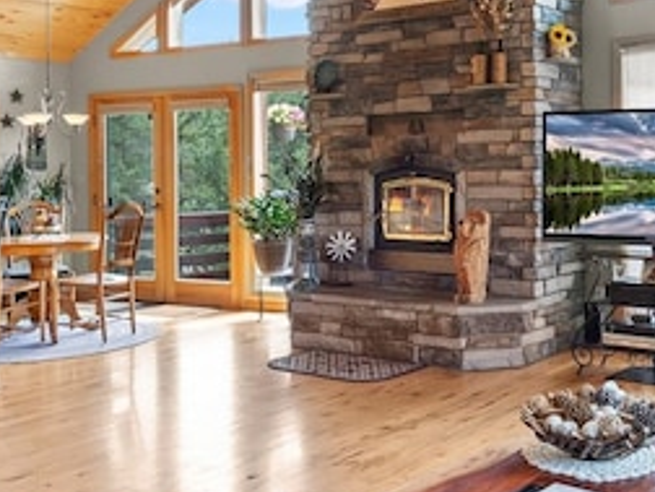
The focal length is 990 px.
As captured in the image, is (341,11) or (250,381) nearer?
(250,381)

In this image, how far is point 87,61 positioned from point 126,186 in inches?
54.0

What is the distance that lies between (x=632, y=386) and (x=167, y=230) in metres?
5.48

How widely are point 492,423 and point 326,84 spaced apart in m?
3.35

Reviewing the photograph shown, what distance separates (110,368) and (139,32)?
4.52 metres

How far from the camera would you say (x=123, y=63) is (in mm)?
10179

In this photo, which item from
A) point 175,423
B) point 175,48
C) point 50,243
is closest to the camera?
point 175,423

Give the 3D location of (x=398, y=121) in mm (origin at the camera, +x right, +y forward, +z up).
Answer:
(518, 7093, 874)

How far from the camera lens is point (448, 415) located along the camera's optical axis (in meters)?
5.12

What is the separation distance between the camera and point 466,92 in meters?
6.69

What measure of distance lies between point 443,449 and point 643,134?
2547 mm

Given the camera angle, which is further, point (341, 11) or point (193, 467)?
point (341, 11)

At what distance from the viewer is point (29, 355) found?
7104mm

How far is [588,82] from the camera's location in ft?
22.2

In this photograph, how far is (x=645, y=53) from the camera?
6.50 metres

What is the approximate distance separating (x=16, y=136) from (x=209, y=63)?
230 centimetres

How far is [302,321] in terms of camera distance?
716cm

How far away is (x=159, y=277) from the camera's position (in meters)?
9.91

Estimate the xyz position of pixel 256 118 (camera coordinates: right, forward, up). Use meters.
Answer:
(-0.62, 9.08, 1.12)

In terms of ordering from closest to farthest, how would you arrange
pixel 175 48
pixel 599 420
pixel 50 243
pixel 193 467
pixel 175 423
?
pixel 599 420
pixel 193 467
pixel 175 423
pixel 50 243
pixel 175 48

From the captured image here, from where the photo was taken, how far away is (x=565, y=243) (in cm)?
642

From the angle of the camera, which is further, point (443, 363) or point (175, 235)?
point (175, 235)

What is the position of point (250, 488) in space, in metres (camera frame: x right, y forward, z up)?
(-0.31, 3.97, -0.98)
